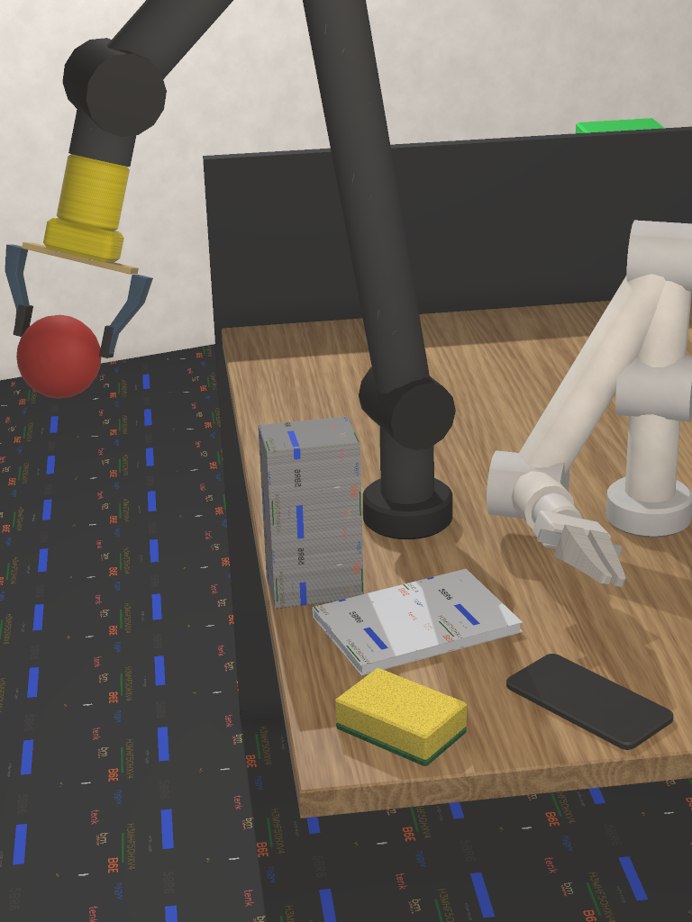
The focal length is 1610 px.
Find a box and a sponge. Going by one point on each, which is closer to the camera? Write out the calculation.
Box: pixel (312, 510), depth ≈ 161.2 cm
Sponge: pixel (401, 716), depth ≈ 142.0 cm
Depths: 142.0 < 161.2
Answer: sponge
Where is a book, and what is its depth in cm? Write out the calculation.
Location: (415, 620)
Edges: (333, 642), (498, 600)
Size in the image = √((498 − 333)² + (642 − 600)²) = 170 px
Real size ≈ 17.6 cm
Depth = focal length × real size / size in the image = 1610 × 17.6 / 170 = 166.7 cm
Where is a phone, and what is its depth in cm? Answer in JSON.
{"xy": [590, 700], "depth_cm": 147.6}
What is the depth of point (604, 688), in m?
1.494
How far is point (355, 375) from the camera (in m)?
2.201
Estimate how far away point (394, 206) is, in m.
1.628
